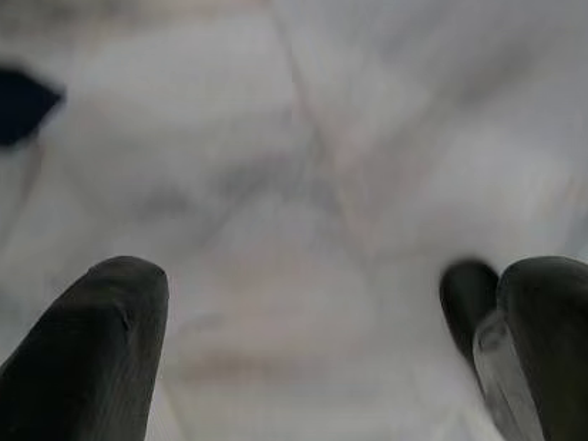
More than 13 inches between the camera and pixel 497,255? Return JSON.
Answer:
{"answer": true}
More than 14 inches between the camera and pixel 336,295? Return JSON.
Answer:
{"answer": true}
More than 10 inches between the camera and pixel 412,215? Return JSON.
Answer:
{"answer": true}
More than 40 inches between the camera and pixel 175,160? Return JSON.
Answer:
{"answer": false}
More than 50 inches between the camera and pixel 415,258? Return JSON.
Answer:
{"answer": false}
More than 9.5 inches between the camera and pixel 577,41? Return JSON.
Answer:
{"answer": true}
